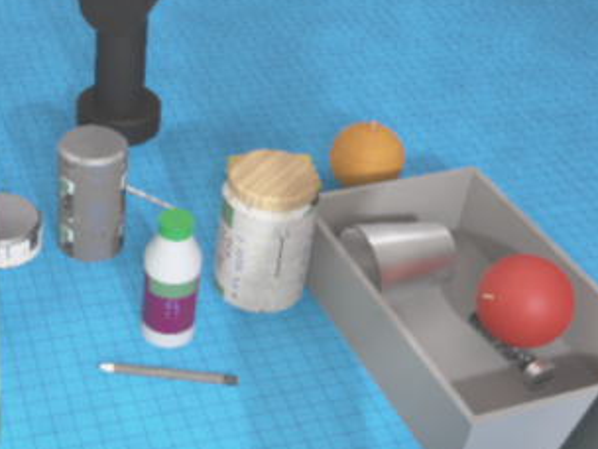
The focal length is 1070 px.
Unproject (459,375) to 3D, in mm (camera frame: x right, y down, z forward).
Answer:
(139, 133, 976)

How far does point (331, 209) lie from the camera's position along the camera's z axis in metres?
1.055

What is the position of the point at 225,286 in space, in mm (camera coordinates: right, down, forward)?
(-69, 58, 999)

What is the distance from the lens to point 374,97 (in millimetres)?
1359

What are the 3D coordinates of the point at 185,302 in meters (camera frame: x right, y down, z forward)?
(-0.098, 0.068, 0.928)

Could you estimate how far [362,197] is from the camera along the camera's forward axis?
106.5cm

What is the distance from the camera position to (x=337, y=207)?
1057 millimetres

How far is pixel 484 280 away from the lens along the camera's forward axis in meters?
0.963

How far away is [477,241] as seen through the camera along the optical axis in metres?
1.127

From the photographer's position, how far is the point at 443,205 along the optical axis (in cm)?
112.4

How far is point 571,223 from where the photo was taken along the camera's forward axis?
3.914 ft

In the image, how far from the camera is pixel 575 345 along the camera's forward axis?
1018mm
